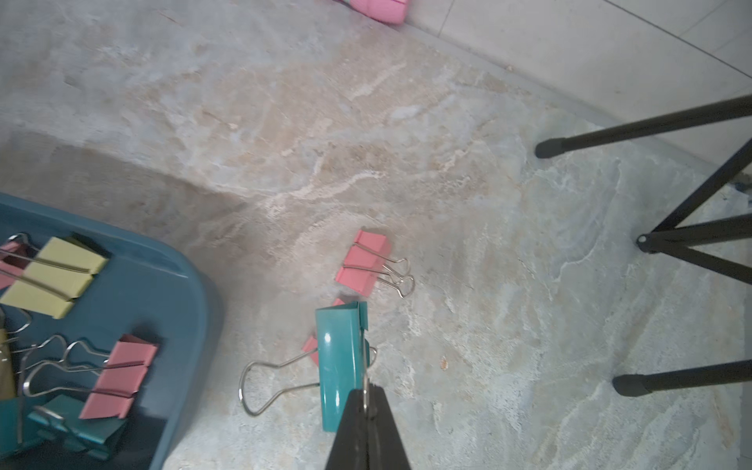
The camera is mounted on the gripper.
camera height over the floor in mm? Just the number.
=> 244
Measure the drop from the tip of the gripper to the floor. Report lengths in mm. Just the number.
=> 143
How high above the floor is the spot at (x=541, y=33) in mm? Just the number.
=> 29
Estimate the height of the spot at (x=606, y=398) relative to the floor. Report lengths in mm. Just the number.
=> 0
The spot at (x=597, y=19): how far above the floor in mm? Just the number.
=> 57
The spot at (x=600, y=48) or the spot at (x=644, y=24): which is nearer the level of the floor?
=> spot at (x=600, y=48)
